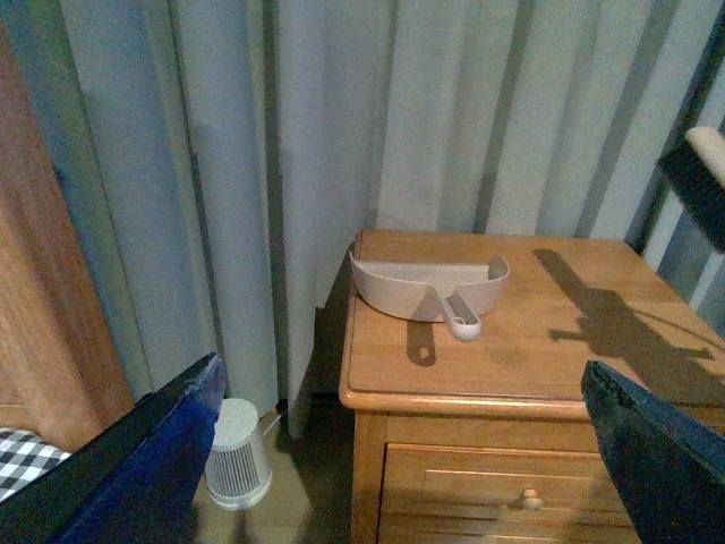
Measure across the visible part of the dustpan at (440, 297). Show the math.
Physical size ≈ 17.8 cm
Edge pixels: (362, 297), (497, 298)
Apparent size = √((497 - 362)² + (298 - 297)²) = 135 px
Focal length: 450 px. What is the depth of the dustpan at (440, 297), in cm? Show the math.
Distance from the camera = focal length × physical size / apparent size = 450 × 17.8 / 135 = 59.3 cm
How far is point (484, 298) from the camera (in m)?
0.579
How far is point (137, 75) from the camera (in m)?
0.628
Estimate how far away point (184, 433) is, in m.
0.083
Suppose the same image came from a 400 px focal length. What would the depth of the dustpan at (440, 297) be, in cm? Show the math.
Distance from the camera = focal length × physical size / apparent size = 400 × 17.8 / 135 = 52.7 cm
